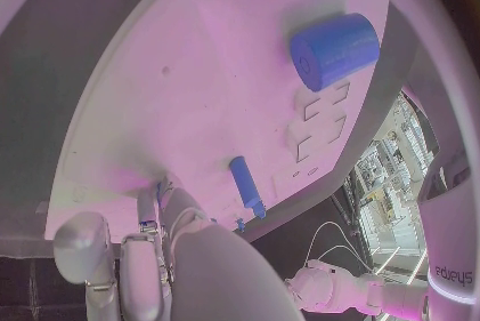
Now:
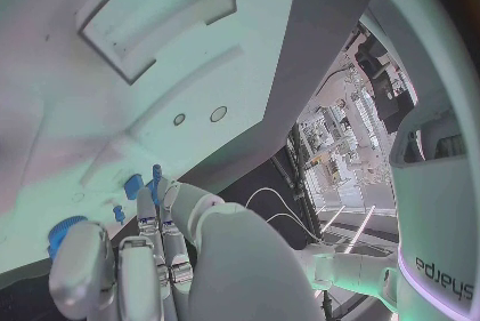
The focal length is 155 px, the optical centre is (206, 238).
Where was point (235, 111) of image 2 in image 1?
[320, 167]
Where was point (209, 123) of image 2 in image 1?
[306, 175]
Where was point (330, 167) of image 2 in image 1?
[384, 204]
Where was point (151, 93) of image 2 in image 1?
[293, 160]
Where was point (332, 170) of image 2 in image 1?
[387, 208]
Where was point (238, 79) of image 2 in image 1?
[326, 151]
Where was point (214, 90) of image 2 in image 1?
[315, 158]
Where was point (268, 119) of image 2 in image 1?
[335, 169]
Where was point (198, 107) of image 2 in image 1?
[305, 167]
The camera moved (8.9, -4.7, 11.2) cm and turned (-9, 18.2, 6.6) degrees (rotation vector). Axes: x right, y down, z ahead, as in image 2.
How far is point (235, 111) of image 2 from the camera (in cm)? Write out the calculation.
In image 1: (320, 167)
Lens distortion: too large to triangulate
Estimated depth ≈ 17.3 cm
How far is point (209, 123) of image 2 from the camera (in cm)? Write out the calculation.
In image 1: (306, 175)
Lens distortion: too large to triangulate
Estimated depth ≈ 16.7 cm
